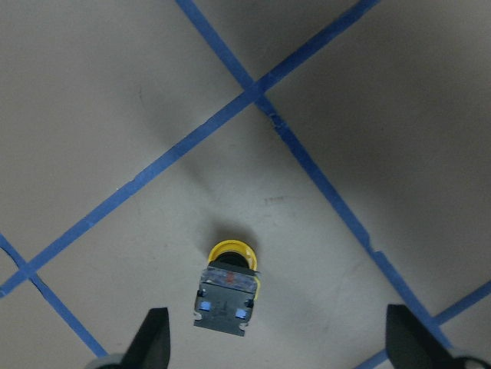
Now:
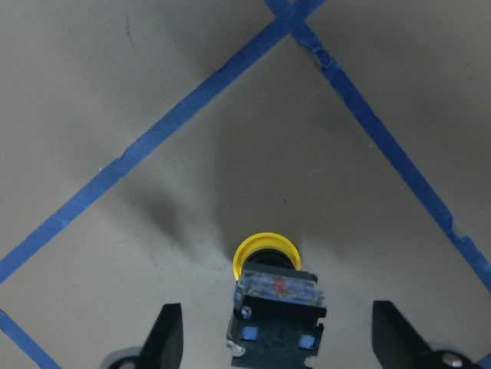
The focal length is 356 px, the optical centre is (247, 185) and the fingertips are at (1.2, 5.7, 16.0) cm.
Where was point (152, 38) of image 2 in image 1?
[156, 101]
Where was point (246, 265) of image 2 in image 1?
[211, 263]
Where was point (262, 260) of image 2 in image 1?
[224, 260]
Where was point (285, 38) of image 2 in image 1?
[249, 105]
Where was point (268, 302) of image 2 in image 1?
[218, 287]
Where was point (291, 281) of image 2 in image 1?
[238, 275]
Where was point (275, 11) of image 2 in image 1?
[244, 87]
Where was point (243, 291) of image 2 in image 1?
[203, 279]
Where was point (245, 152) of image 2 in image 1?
[218, 183]
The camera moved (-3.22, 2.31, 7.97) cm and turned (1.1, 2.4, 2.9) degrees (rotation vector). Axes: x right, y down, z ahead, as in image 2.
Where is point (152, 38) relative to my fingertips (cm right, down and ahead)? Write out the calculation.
Match in image 1: (156, 101)
Lens distortion: small
Corrected for the turn = (156, 101) rotated by (-1.1, -2.4, -2.9) degrees = (136, 112)
Parallax in y = 112 − 38 = 74 px
Pixels from centre = 112 − 185 = -73 px
Depth = (focal length × move down − pixels from centre × move ahead) / parallax = (356 × 2.31 − (-73) × 7.97) / 74 = (822.36 − (-581.81)) / 74 = 1404.17 / 74 = 19.0 cm
Right of the camera = (x − centre x) × depth / focal length = (152 − 247) × 19.0 / 356 = -5.1 cm
Down from the camera = (y − centre y) × depth / focal length = (38 − 185) × 19.0 / 356 = -7.8 cm
Offset = (right, down, depth) − fingertips = (-5.1, -7.8, 19.0) − (1.2, 5.7, 16.0) = (-6.3, -13.5, 3.0) cm
If I closed now, would that point be between the fingertips? no
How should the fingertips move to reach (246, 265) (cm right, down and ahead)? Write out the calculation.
Match in image 1: (211, 263)
Lens distortion: small
Corrected for the turn = (211, 263) rotated by (-1.1, -2.4, -2.9) degrees = (200, 273)
Parallax in x = 200 − 246 = -46 px
Pixels from centre = 200 − 247 = -47 px
Depth = (focal length × move right − pixels from centre × move ahead) / parallax = (356 × (-3.22) − (-47) × 7.97) / (-46) = (-1146.32 − (-374.59)) / (-46) = -771.73 / (-46) = 16.8 cm
Right of the camera = (x − centre x) × depth / focal length = (246 − 247) × 16.8 / 356 = 0.0 cm
Down from the camera = (y − centre y) × depth / focal length = (265 − 185) × 16.8 / 356 = 3.8 cm
Offset = (right, down, depth) − fingertips = (0.0, 3.8, 16.8) − (1.2, 5.7, 16.0) = (-1.2, -1.9, 0.8) cm
If I closed now, would that point be between the fingertips? no
